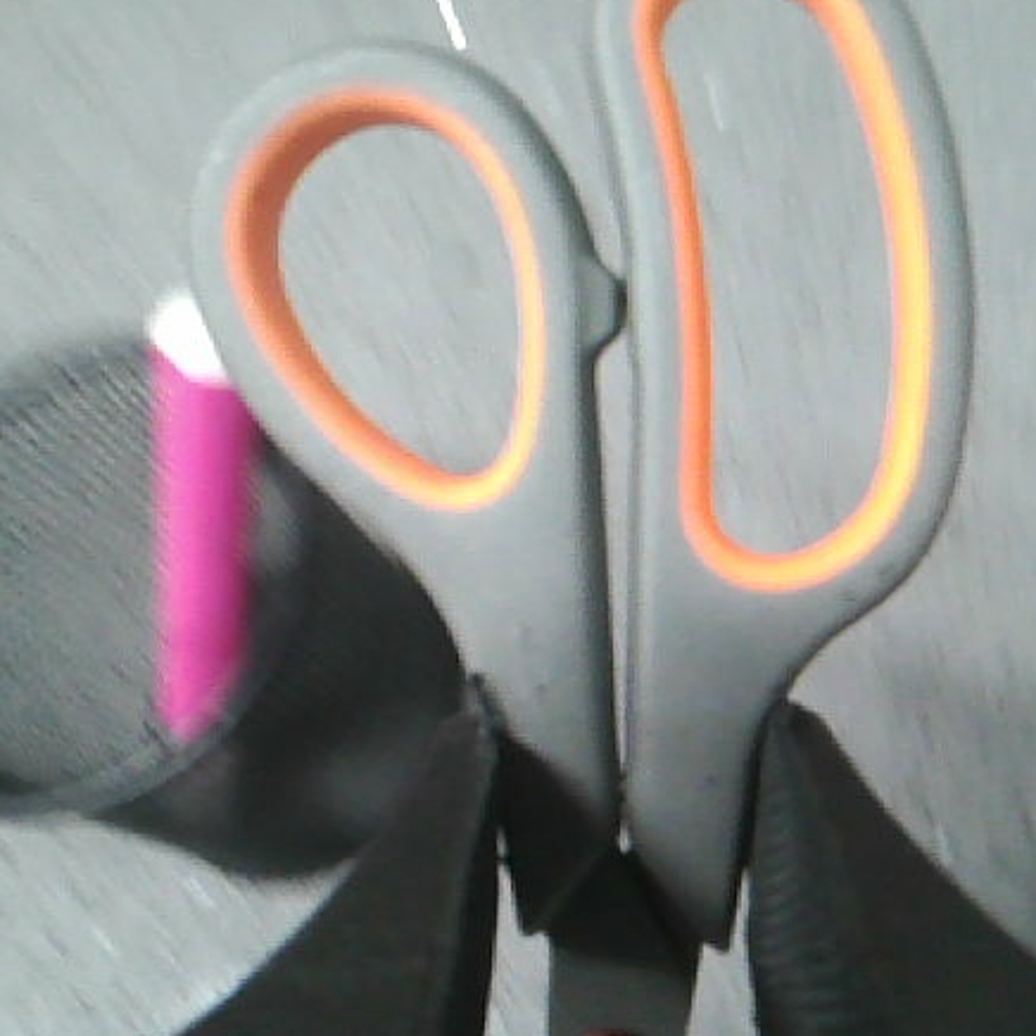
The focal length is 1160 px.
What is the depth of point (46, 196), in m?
0.38
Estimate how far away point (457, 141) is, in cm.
9.6
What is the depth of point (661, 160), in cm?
9.7
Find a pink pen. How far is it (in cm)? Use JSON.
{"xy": [203, 421], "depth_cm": 20.8}
